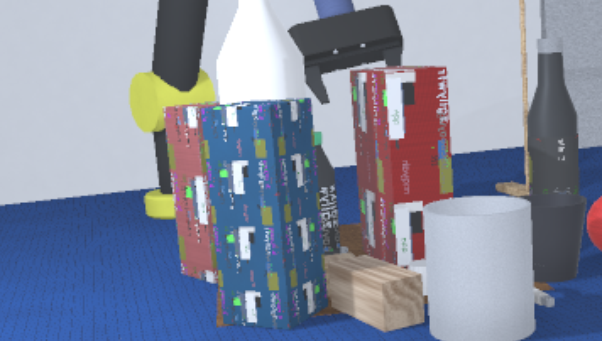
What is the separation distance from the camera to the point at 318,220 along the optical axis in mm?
813

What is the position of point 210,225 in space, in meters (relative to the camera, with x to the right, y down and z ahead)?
(-0.095, 0.059, 0.942)

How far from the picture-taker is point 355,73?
98.4 centimetres

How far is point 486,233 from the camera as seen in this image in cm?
67.1

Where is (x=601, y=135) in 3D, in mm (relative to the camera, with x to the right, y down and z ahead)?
(456, -53, 1323)

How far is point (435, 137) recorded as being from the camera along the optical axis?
0.882m

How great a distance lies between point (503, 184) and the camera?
1350 mm

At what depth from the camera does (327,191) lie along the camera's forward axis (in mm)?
983

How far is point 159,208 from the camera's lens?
136.5 centimetres

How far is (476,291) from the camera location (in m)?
0.679

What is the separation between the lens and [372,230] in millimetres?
981

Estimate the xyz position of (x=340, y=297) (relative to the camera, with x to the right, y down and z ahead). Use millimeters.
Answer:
(37, 118, 807)
